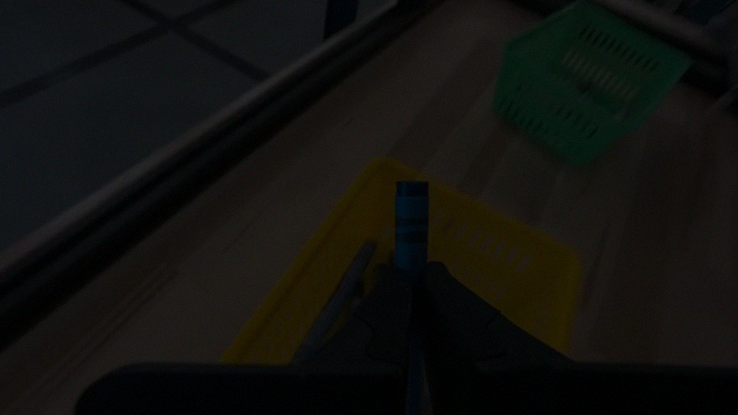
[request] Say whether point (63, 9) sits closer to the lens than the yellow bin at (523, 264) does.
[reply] No
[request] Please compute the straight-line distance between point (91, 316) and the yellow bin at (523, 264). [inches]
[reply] About 8.3 inches
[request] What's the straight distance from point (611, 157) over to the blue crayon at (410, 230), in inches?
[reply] About 12.3 inches
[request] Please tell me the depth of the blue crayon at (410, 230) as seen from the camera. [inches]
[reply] About 3.9 inches
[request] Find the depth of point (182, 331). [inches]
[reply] About 7.7 inches
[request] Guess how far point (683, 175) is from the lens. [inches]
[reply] About 13.4 inches
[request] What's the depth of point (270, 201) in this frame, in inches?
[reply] About 9.8 inches
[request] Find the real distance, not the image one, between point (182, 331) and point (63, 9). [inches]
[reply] About 83.4 inches
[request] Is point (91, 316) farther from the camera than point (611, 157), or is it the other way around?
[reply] Point (611, 157)
